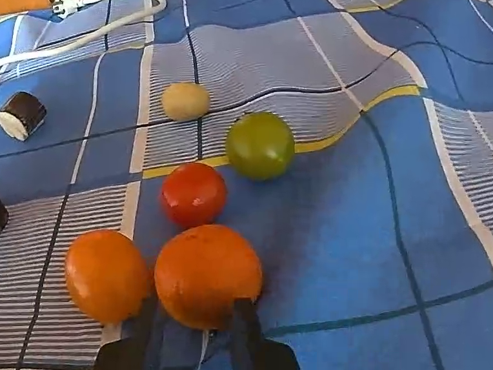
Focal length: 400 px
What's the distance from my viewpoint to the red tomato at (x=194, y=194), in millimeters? Approx. 173 millimeters
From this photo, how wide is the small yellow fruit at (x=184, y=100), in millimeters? Approx. 29 millimeters
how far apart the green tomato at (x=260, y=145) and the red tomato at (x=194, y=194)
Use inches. Approx. 1.5 inches
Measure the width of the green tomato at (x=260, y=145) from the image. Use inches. Approx. 1.3 inches
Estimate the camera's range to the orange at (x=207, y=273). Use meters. Approx. 0.130 meters
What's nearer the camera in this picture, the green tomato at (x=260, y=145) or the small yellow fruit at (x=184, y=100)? The green tomato
